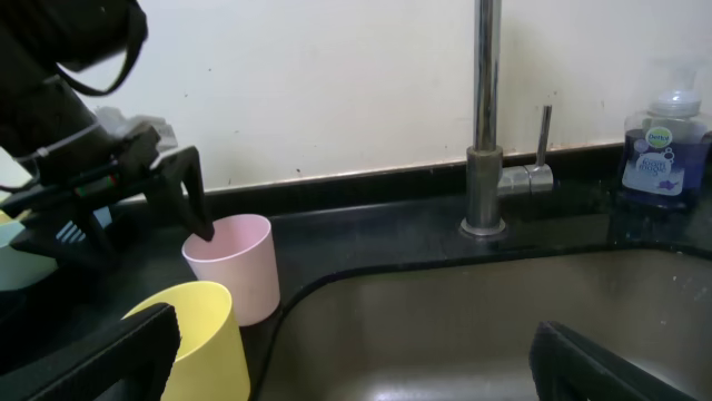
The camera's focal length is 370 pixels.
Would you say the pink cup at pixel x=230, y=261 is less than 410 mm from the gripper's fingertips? Yes.
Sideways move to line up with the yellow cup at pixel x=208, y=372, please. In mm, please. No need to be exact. left: 87
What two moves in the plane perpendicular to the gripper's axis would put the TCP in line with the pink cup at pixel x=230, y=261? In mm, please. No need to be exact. left: 103 / down: 103
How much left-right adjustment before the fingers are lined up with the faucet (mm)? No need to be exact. right: 143
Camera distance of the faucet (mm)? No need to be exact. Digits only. 388
